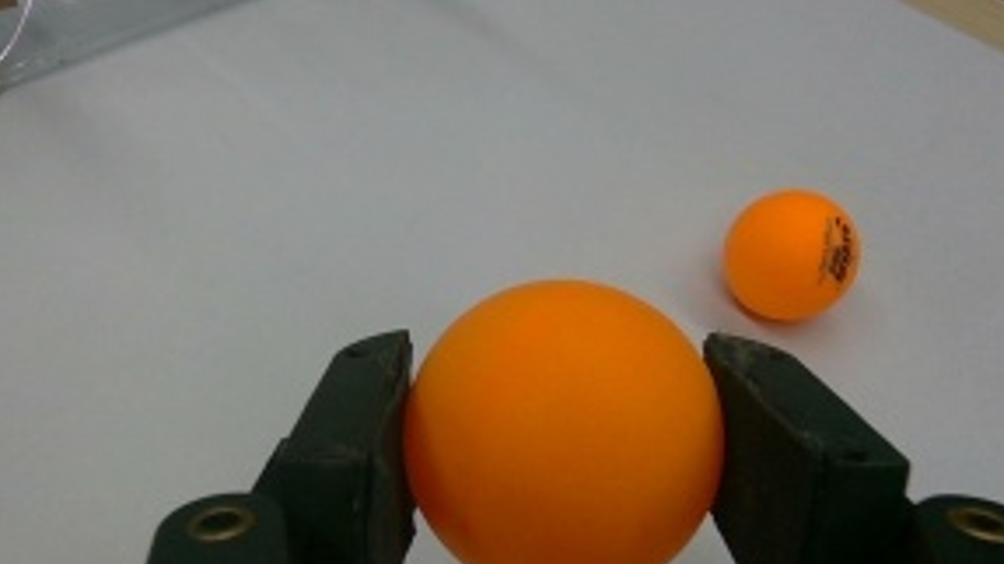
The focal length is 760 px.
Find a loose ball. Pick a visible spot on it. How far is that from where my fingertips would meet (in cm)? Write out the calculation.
Where the fingertips would meet: at (555, 393), depth: about 11.2 cm
Loose ball: at (795, 253), depth: about 21.9 cm
Forward = object depth - fingertip depth = 21.9 - 11.2 = 10.7 cm
Right of the fingertips: about 7.8 cm
Down from the fingertips: about -3.4 cm
Straight-line distance = sqrt(forward^2 + right^2 + down^2) = sqrt(10.7^2 + 7.8^2 + (-3.4)^2) = 13.7 cm
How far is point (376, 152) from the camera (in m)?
0.273
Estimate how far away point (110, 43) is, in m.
0.295
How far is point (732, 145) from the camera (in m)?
0.292
